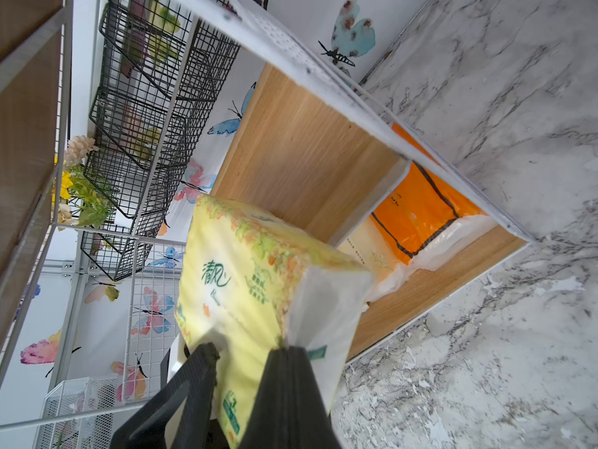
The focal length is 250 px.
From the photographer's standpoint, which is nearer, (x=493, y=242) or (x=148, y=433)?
(x=148, y=433)

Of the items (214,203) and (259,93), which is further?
(259,93)

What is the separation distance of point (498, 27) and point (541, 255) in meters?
0.264

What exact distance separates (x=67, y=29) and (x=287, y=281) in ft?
0.769

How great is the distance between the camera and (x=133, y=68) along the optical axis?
36.8 cm

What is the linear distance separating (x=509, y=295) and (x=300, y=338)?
0.969ft

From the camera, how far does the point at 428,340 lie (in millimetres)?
333

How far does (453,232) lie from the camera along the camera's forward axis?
26.0 cm

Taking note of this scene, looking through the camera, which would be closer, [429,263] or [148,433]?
[148,433]

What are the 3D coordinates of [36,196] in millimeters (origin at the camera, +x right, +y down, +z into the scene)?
(-218, -21, 191)

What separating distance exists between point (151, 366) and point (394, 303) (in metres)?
0.741

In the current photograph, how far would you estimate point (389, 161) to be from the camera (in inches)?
4.83

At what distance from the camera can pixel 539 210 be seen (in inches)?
10.85

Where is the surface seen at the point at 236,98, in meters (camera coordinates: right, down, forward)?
(-0.120, -0.224, 0.468)

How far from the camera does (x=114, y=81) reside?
13.97 inches

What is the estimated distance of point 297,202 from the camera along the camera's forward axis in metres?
0.171

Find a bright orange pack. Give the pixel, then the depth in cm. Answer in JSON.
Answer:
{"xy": [413, 210], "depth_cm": 28.5}

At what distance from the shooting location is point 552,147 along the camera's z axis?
0.276 metres
